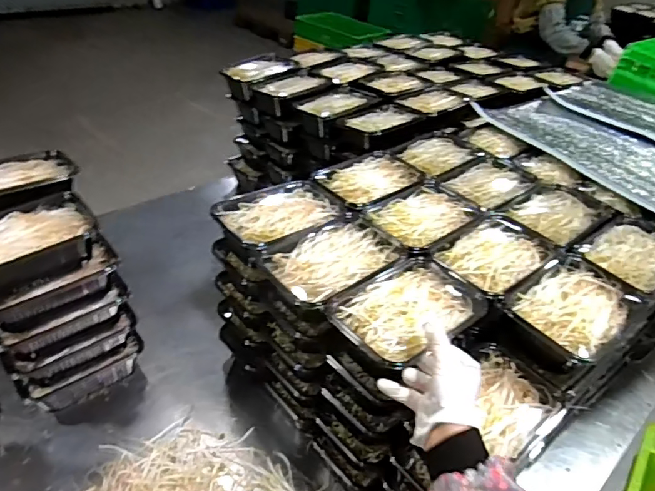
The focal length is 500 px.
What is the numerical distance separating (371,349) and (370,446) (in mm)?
188

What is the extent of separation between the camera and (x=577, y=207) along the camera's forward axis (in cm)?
81.6

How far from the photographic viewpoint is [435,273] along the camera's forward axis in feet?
2.118

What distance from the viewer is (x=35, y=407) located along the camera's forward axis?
0.794 m

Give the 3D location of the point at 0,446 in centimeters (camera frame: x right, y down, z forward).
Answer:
(-47.6, 29.4, 73.1)

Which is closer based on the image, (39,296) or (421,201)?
(39,296)

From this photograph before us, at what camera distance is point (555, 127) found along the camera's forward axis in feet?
3.524

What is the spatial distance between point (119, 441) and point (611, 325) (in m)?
0.712

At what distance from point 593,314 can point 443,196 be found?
303 millimetres

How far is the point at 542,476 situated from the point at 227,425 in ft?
1.652

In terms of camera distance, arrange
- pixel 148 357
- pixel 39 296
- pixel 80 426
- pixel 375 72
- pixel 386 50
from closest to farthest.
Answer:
pixel 39 296, pixel 80 426, pixel 148 357, pixel 375 72, pixel 386 50

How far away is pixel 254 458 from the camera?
0.743m

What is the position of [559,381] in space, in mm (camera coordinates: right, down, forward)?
(296, 173, 619)

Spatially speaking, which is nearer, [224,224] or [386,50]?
[224,224]

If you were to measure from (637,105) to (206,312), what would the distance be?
1.134 metres

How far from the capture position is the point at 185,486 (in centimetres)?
69.1

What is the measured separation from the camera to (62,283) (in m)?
0.678

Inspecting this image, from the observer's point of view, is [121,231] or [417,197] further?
[121,231]

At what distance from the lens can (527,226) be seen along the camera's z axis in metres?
0.774

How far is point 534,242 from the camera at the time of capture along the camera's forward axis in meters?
0.723

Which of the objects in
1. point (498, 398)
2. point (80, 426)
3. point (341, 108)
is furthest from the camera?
point (341, 108)

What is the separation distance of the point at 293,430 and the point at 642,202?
0.696 metres

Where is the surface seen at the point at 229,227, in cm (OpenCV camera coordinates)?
(-13.7, -2.5, 70.4)
